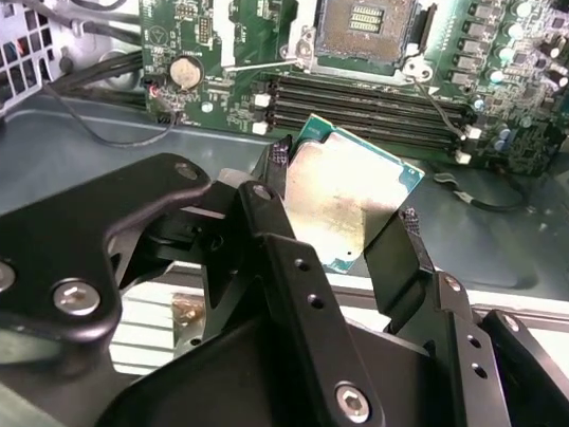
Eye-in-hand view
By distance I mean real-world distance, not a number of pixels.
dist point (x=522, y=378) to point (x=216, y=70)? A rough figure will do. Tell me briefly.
Straight-line distance, point (x=522, y=378) to point (x=216, y=70): 26cm.
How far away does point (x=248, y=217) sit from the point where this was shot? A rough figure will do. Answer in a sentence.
The range from the camera to point (x=248, y=217) is 10cm.
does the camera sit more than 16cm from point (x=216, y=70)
Yes.
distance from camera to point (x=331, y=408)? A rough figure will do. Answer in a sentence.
From where the picture was taken, point (x=331, y=408) is about 6cm away.
